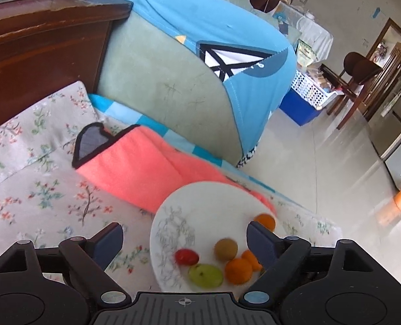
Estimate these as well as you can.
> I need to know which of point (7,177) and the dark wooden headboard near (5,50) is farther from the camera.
point (7,177)
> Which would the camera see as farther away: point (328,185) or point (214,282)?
point (328,185)
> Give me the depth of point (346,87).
1918 mm
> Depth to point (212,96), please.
386 mm
